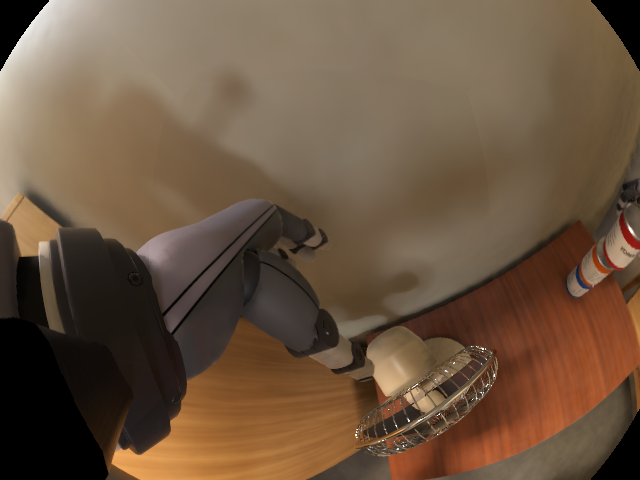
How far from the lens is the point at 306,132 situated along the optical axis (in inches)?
6.51

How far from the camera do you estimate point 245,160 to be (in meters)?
0.18

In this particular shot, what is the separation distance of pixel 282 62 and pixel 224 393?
0.44m

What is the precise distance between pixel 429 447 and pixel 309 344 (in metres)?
0.64

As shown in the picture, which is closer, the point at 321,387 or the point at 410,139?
the point at 410,139

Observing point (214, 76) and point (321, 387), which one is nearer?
point (214, 76)

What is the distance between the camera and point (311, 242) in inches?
6.85

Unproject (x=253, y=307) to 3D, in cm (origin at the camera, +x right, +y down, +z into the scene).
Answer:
(-2.4, 2.4, 7.3)

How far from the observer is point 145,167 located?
0.16m

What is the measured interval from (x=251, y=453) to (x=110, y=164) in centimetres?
47.1

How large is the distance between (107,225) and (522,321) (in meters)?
0.87

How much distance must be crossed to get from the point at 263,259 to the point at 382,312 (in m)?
0.52

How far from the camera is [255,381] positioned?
345 mm

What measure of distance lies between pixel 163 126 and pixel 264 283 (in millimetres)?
170

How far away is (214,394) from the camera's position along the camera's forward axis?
265 mm

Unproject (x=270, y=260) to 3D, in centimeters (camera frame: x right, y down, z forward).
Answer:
(-1.8, 0.8, 7.9)

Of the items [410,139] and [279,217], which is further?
[410,139]

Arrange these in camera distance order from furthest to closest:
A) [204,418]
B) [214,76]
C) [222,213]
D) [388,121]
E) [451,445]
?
[451,445], [204,418], [388,121], [214,76], [222,213]

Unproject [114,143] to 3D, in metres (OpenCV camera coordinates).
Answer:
(-0.197, -0.092, 0.127)

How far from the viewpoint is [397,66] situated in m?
0.12

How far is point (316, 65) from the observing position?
0.12 m

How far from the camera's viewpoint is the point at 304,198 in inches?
8.66

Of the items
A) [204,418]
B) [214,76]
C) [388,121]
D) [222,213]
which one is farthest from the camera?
[204,418]
